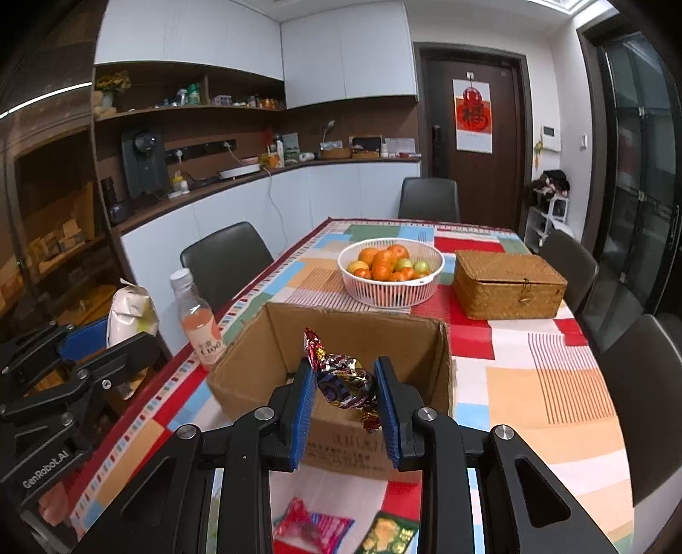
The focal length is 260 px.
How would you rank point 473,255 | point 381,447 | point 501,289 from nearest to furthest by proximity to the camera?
point 381,447, point 501,289, point 473,255

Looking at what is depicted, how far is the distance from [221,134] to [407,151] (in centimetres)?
142.6

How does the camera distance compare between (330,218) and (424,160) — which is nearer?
(330,218)

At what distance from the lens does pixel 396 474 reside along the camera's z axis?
23.2 cm

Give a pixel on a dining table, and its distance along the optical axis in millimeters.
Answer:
[554,384], 325 millimeters

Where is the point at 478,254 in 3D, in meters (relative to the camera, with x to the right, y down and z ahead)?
(0.318, -0.094, 0.564)

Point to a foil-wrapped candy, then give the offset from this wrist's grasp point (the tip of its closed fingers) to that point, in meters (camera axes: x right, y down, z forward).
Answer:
[343,377], offset (-0.002, 0.000, -0.020)

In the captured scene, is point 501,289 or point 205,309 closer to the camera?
point 205,309

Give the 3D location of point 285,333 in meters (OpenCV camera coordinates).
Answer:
(-0.082, 0.055, 0.358)

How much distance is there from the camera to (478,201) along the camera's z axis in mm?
2071

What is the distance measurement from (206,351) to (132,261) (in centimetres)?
67.4

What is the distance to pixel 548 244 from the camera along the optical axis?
719 mm

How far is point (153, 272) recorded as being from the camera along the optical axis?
2.757 ft

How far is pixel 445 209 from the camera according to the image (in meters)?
1.516

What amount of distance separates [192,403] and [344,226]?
2.967 ft

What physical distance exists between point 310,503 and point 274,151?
1953mm

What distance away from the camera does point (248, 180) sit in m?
1.319

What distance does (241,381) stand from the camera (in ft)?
0.936

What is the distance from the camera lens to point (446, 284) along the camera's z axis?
2.072 ft
